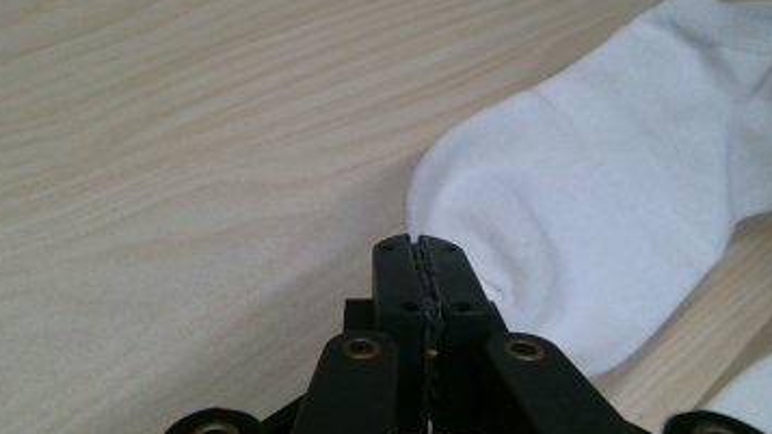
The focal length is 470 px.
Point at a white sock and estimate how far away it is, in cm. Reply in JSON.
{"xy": [591, 184], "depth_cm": 14.3}
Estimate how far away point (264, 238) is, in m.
0.15
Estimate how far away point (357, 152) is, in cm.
16.7
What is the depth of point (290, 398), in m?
0.13
